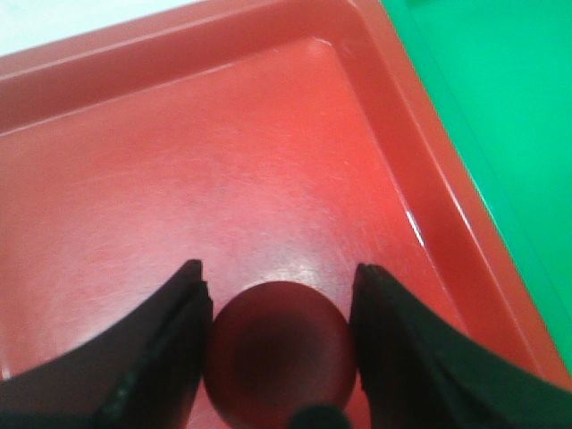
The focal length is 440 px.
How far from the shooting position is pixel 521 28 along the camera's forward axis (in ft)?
0.932

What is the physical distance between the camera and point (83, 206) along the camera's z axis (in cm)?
22.4

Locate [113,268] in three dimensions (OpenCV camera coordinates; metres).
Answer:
(-0.085, 0.036, 0.217)

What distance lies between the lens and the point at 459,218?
214mm

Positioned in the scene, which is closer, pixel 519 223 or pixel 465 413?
pixel 465 413

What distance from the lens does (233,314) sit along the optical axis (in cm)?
11.5

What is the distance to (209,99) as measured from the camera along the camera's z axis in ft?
0.809

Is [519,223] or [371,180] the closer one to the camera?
[519,223]

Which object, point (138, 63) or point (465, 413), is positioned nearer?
point (465, 413)

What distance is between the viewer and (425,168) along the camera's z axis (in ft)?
0.734

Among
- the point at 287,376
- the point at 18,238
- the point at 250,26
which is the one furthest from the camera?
the point at 250,26

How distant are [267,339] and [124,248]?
0.440ft

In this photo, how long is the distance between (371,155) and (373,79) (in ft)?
0.136

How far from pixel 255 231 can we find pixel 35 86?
129 millimetres

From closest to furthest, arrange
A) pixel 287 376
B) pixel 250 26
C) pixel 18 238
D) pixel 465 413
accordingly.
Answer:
pixel 465 413
pixel 287 376
pixel 18 238
pixel 250 26

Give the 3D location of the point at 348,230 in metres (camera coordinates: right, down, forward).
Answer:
(0.033, 0.019, 0.235)

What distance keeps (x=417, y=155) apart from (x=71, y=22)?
0.681ft

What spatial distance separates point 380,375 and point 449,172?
5.63 inches

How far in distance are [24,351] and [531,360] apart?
23.1 centimetres

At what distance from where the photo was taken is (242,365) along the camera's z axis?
0.108 meters

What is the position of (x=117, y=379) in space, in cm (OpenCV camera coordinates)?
(-2.6, 2.8, 6.7)

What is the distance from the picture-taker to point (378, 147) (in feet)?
0.814

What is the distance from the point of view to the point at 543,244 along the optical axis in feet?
0.808
